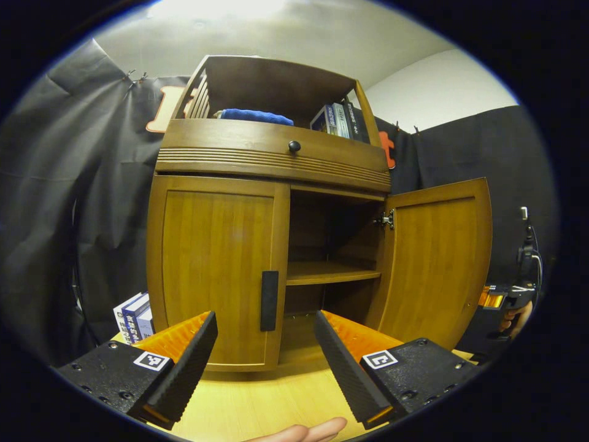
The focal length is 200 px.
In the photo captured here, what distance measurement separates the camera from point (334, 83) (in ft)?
1.866

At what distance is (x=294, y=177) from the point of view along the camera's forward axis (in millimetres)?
369

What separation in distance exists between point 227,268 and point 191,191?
0.560 feet

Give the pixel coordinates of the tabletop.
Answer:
(266, 399)

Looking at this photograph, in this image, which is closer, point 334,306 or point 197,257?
point 197,257

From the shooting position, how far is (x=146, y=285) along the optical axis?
55.5 cm

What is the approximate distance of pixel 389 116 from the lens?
132.1cm

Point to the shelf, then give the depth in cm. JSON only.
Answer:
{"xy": [331, 273], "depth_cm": 45.1}

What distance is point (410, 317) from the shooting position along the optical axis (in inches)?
12.89

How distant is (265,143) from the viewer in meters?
0.361

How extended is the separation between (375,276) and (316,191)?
277mm

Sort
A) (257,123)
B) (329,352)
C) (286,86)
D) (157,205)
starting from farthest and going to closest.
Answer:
(286,86) > (257,123) > (157,205) > (329,352)

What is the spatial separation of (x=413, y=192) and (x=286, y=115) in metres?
0.673

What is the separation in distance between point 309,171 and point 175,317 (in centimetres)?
42.4

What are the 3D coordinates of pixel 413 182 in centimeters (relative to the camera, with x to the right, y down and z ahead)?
(74.1, -26.4, 103.1)

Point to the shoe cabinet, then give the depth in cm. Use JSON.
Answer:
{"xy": [266, 245], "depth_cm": 35.1}

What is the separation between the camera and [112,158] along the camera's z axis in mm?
456

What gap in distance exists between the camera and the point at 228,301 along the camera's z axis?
321 millimetres

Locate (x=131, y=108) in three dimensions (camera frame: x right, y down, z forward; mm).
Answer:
(-684, -584, 491)

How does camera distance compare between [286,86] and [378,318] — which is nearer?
[378,318]
